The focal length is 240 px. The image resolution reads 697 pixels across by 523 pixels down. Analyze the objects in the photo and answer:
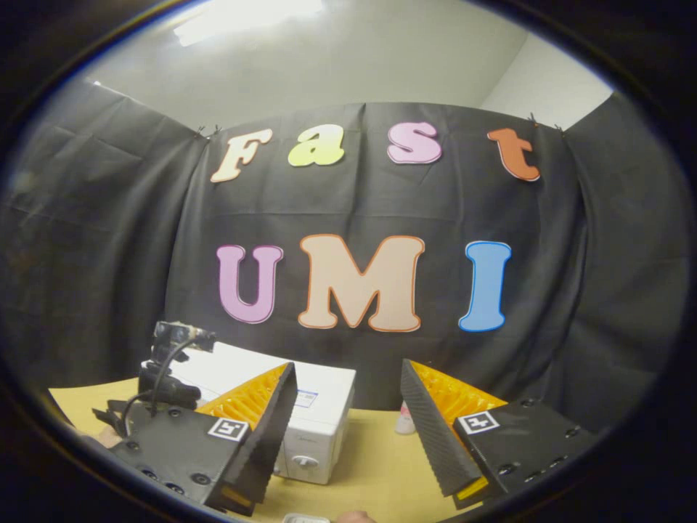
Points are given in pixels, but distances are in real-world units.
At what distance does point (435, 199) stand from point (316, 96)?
74.1 centimetres

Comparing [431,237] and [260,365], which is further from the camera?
[431,237]

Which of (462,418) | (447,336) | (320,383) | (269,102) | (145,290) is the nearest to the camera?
(462,418)

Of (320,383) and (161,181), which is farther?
(161,181)

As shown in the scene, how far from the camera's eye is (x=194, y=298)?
2.482 feet

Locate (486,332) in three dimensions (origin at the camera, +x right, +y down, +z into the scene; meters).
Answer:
(0.408, 0.234, 0.569)

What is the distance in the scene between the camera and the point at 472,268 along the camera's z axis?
590 millimetres

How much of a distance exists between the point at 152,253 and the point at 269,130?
767 mm

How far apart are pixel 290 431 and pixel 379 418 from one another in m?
0.44

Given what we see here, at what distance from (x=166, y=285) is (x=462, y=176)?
1228 millimetres

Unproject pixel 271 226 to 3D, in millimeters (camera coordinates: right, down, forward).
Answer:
(-252, -132, 720)

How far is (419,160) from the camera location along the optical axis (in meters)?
0.65

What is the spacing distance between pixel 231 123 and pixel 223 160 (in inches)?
13.65

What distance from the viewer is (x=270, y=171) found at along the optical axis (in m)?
0.75

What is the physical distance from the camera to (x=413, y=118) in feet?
2.19

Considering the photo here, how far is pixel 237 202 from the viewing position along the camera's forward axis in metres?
0.76

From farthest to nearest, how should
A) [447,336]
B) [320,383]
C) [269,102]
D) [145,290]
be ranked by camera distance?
1. [269,102]
2. [145,290]
3. [447,336]
4. [320,383]

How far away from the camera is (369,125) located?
2.288 ft

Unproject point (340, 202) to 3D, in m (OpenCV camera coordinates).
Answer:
(-0.025, -0.204, 0.681)

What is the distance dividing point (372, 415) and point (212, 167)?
126.5cm

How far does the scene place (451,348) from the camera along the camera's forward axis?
0.59m

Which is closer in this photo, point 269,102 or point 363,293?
point 363,293

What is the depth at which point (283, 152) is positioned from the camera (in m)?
0.75
